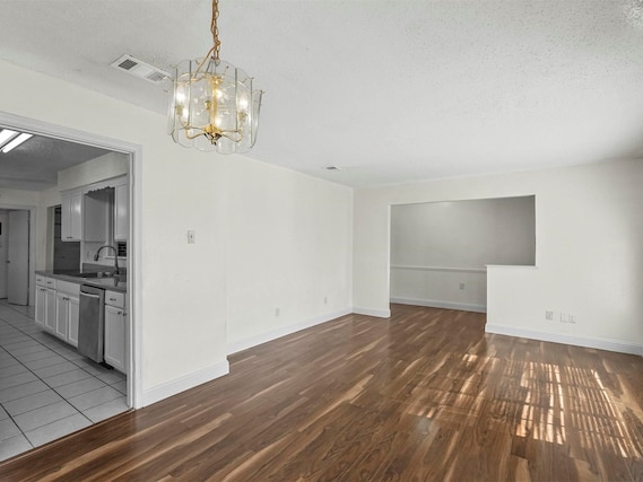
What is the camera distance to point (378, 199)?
21.5ft

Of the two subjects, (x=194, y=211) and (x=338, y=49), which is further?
(x=194, y=211)

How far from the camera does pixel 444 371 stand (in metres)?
3.73

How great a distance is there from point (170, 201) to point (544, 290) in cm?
506

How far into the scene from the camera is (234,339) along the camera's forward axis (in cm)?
432

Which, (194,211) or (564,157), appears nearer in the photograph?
(194,211)

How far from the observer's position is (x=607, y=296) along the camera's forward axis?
15.2 feet

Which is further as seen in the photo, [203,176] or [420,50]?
[203,176]

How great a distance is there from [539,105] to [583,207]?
276cm

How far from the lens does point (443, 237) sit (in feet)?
25.1

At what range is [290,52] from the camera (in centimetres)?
201

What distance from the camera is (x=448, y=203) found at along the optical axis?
24.9 feet

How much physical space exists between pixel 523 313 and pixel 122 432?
5.20 metres

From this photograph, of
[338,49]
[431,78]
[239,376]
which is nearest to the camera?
[338,49]

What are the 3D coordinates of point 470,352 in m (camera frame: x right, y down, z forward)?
(1.87, 1.40, 4.40)

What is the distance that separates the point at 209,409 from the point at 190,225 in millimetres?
1605

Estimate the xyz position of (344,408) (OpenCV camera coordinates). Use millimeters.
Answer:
(184, 1383, 2879)

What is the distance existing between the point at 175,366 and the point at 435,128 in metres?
3.26

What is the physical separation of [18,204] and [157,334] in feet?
20.3

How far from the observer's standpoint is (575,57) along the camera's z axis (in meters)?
2.07

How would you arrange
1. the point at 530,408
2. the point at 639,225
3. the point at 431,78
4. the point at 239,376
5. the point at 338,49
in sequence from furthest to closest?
the point at 639,225, the point at 239,376, the point at 530,408, the point at 431,78, the point at 338,49

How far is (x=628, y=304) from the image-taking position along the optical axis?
177 inches

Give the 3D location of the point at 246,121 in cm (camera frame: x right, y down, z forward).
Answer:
(-35, -55, 160)
